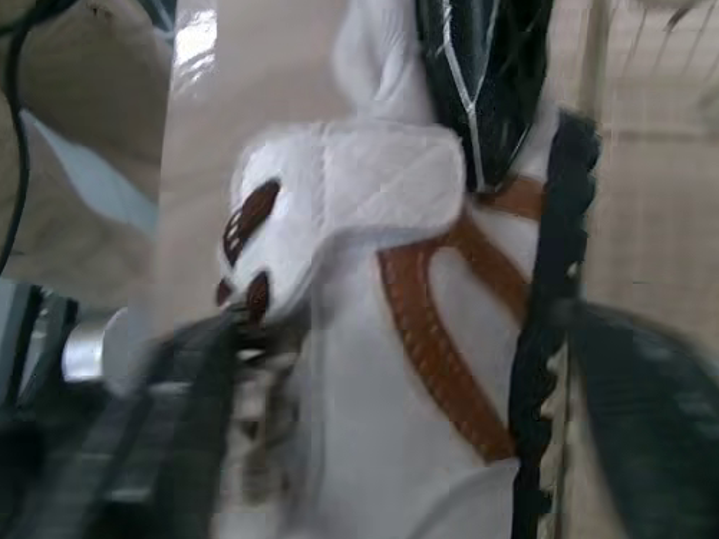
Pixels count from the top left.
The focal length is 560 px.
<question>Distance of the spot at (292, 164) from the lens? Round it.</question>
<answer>Around 10 cm</answer>
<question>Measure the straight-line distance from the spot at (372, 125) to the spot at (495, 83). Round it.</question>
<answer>Around 3 cm</answer>
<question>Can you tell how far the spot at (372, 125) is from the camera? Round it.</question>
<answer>Around 10 cm</answer>
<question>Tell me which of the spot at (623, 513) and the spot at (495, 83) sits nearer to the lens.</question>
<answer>The spot at (623, 513)</answer>
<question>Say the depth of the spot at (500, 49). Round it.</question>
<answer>Around 11 cm</answer>
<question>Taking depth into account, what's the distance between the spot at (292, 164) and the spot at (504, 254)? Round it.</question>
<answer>Around 4 cm</answer>
